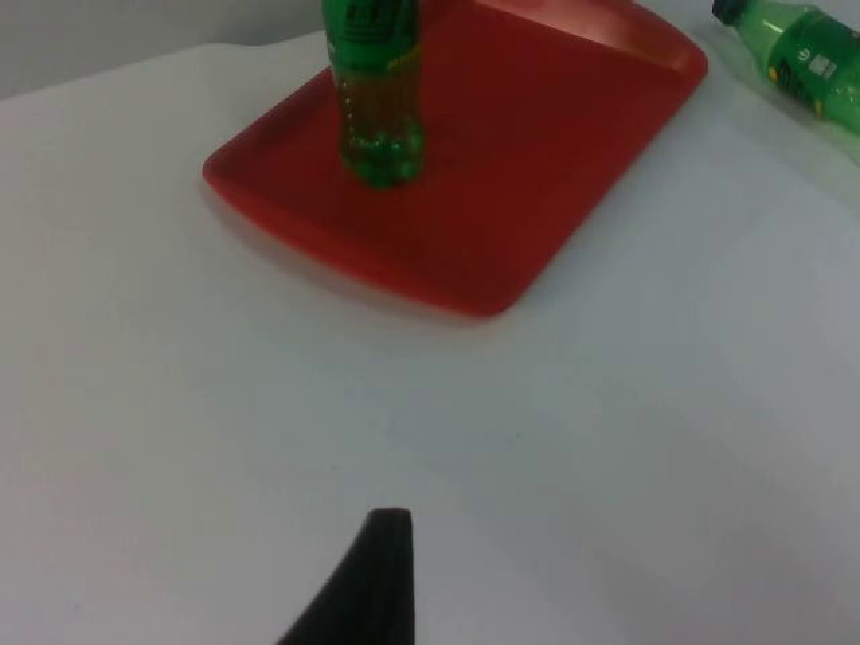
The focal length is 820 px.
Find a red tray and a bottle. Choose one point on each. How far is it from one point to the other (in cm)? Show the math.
Red tray: at (547, 93), depth ≈ 67.1 cm
Bottle: at (374, 50), depth ≈ 50.6 cm
Gap across the image ≈ 13.0 cm
Depth gap = 67.1 - 50.6 = 16.5 cm
Straight-line distance = sqrt(gap across the image^2 + depth gap^2) = sqrt(13.0^2 + 16.5^2) = 21.0 cm
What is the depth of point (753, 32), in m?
0.67
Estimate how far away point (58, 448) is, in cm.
46.0
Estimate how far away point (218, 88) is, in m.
0.68
